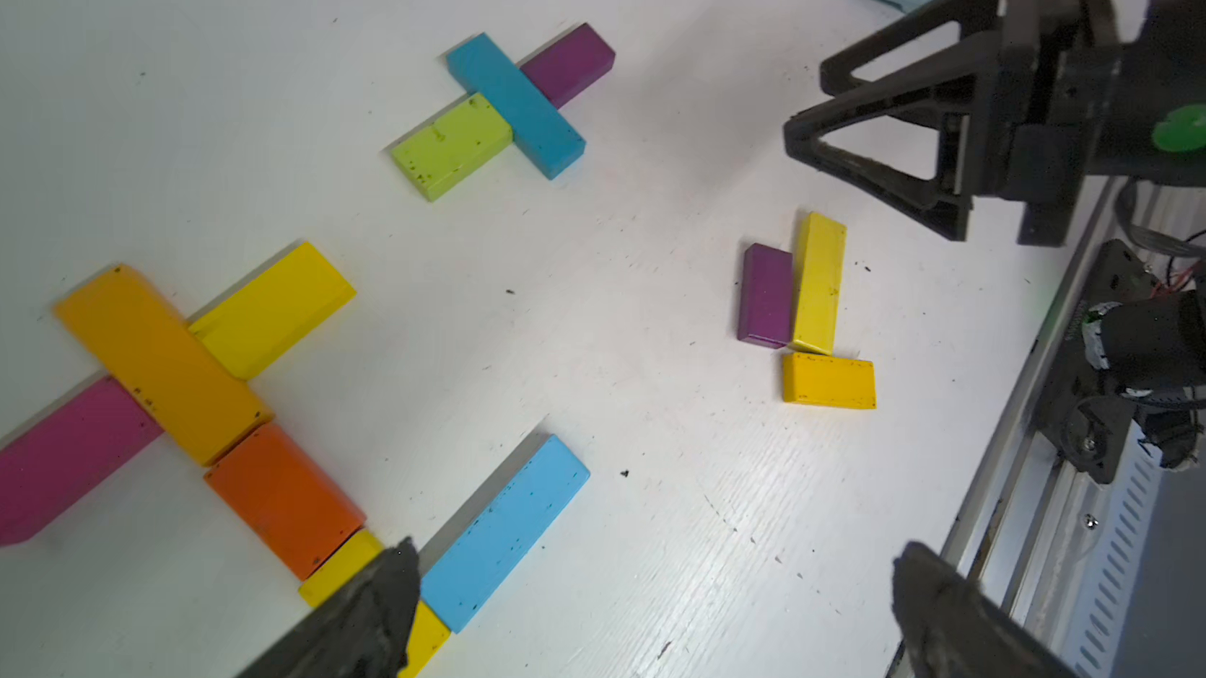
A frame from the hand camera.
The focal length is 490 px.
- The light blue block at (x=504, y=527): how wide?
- 2.7 centimetres
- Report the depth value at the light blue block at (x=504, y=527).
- 23.3 centimetres
